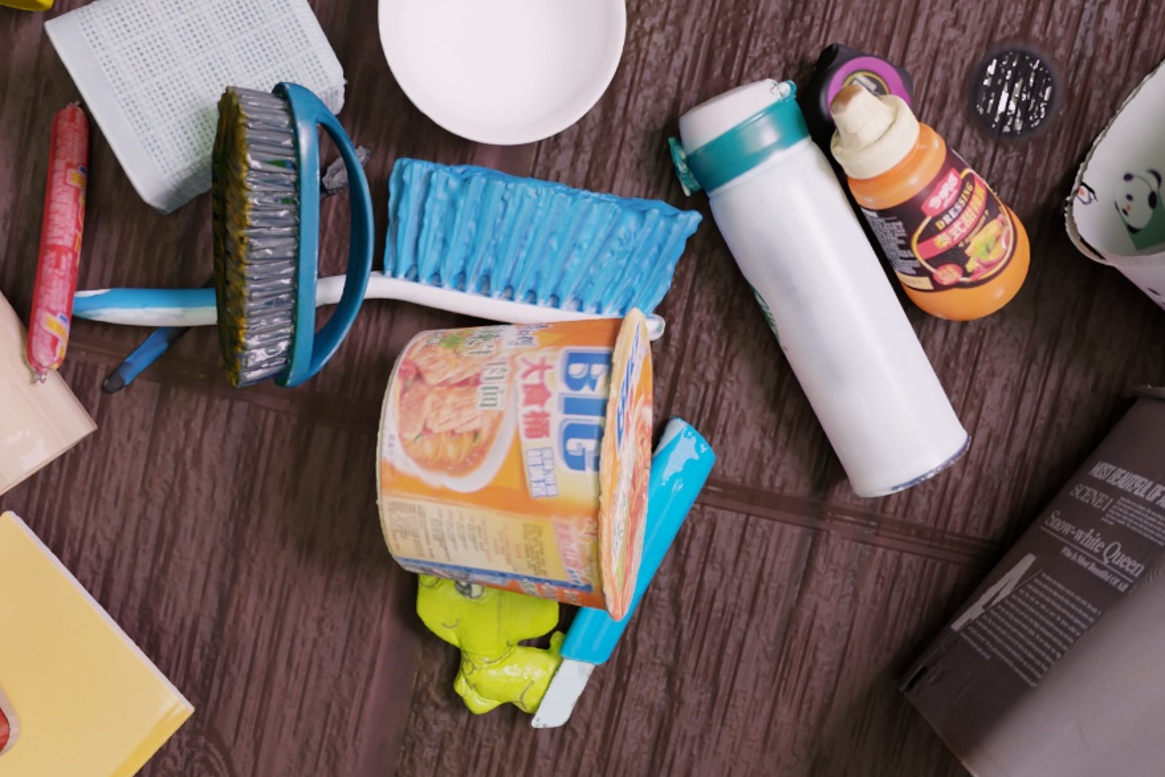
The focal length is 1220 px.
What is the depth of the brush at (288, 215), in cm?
56.3
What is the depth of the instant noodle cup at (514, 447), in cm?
59.7
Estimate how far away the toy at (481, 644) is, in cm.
66.7
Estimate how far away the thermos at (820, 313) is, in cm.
64.3
